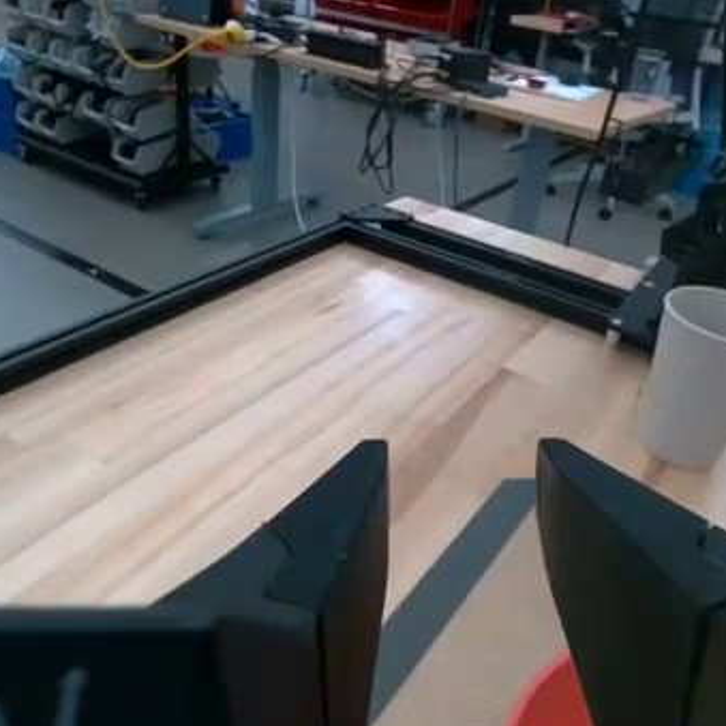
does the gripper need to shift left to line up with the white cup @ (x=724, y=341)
No
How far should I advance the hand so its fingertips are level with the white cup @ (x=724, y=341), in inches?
12.1in
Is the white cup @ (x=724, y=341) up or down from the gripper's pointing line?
Down
